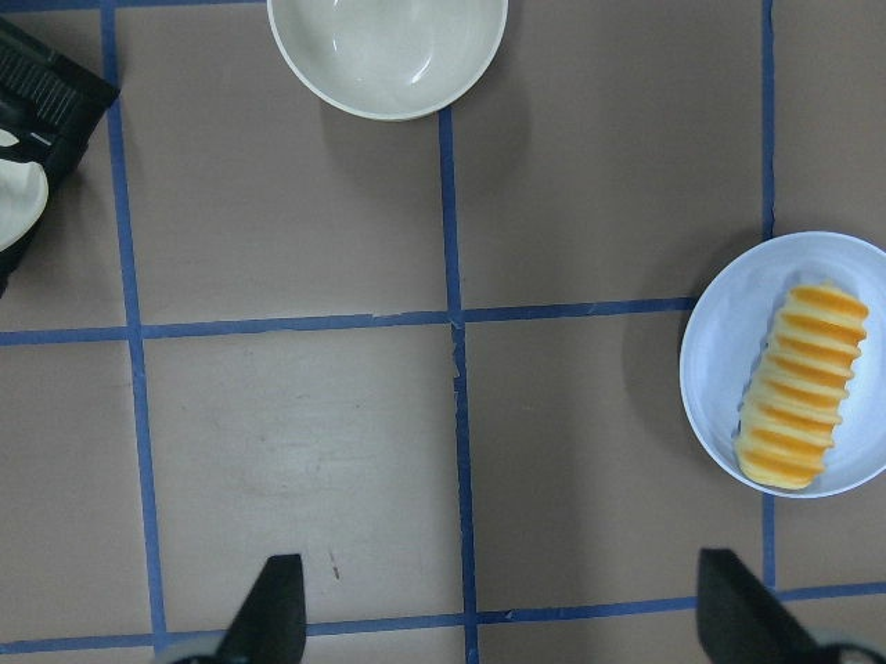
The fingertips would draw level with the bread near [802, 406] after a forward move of 31 centimetres.
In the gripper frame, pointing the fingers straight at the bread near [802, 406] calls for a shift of 25 centimetres to the right and 3 centimetres down.
